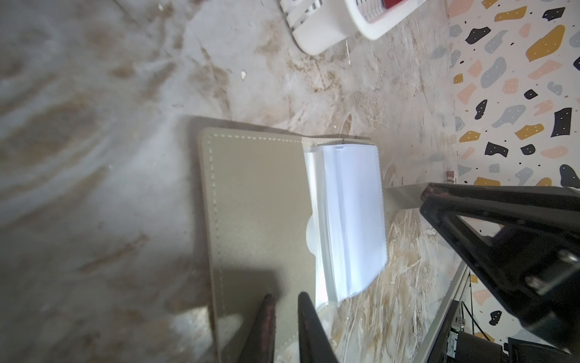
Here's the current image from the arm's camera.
- gripper centering move for the white basket at pixel 323,21: right: 18 mm; up: 112 mm
- gripper advance needed to reach the white basket at pixel 323,21: 62 mm
